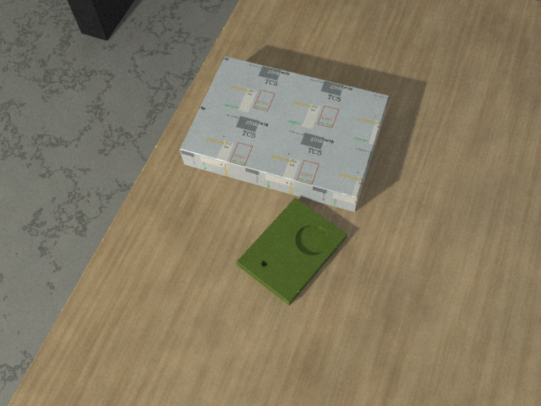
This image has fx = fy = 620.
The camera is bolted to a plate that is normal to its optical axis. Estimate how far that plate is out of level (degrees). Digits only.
28
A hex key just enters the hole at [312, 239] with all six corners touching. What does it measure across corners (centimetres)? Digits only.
3.1
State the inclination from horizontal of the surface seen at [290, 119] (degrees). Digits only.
0
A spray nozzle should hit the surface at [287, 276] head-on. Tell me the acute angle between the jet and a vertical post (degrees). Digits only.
0
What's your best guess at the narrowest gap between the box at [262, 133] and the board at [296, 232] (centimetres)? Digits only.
0.6
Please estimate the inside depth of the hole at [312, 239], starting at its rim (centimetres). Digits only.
0.4
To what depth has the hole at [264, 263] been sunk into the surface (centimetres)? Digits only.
0.6
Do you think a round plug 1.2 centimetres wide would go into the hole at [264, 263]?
no
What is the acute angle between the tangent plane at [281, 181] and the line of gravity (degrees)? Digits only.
1
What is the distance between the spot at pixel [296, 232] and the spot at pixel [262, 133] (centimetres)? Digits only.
10.6
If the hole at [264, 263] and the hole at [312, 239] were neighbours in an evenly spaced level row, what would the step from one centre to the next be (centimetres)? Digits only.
5.0
